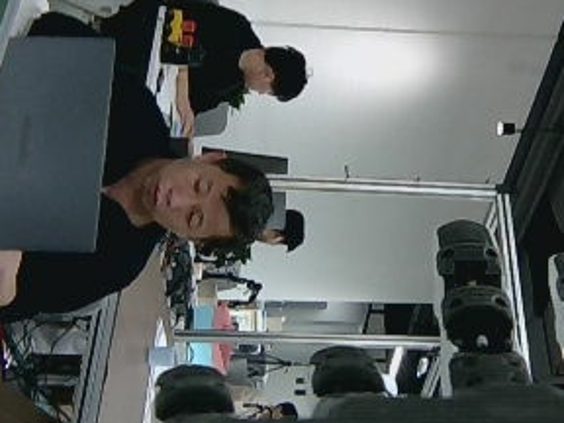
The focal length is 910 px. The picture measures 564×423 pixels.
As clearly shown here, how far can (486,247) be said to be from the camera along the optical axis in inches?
10.37

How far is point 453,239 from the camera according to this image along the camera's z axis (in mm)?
269

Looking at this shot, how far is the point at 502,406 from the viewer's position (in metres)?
0.131

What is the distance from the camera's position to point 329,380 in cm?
23.1

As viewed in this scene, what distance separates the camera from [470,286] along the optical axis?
9.21 inches

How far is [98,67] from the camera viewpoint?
135.0cm

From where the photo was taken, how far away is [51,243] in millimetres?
1272
